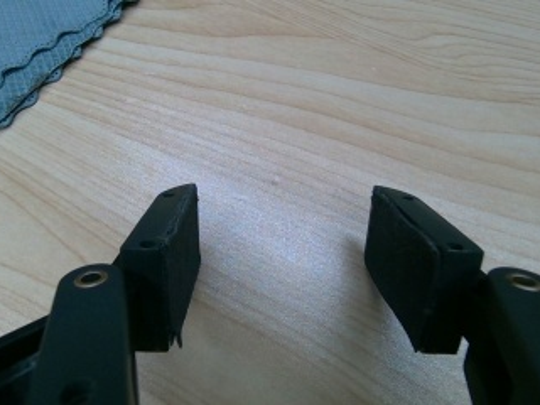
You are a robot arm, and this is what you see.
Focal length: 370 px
(1) How far does the camera sit from the spot at pixel (184, 31) (centimetres)?
Solution: 15.8 cm
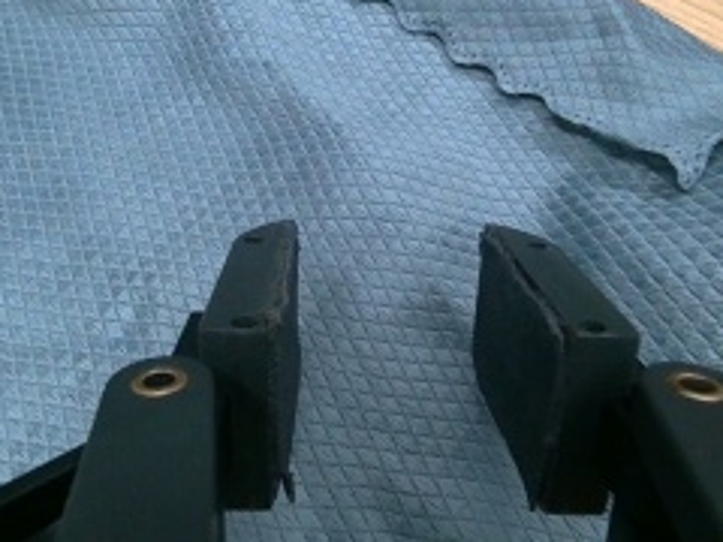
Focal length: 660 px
(2) How far does the camera sit from the spot at pixel (673, 161) (centimetres)?
Solution: 11.5 cm
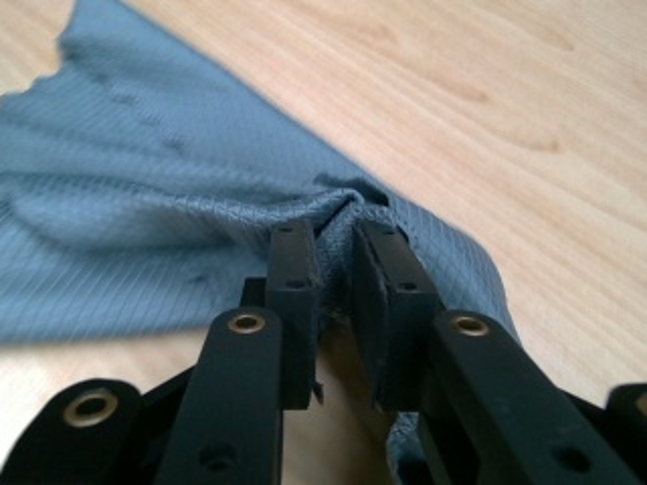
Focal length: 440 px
(3) How far does the camera sit from the spot at pixel (122, 158) (centimetres)?
Solution: 12.5 cm
